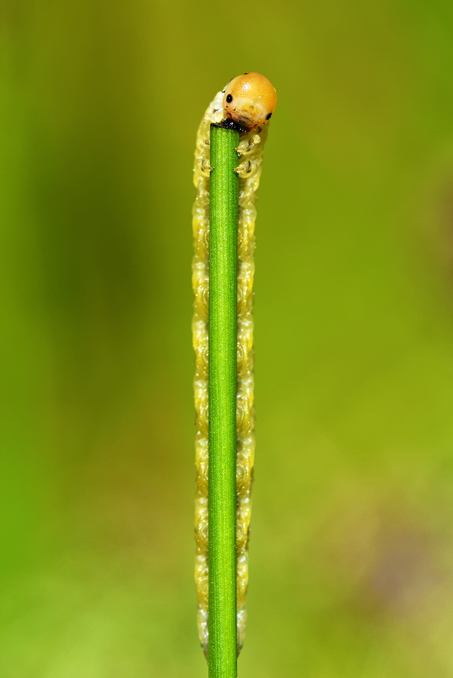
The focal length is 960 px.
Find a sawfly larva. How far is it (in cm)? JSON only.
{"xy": [253, 134], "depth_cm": 3.4}
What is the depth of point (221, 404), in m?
0.032
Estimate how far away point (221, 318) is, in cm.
3.1
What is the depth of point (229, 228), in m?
0.031
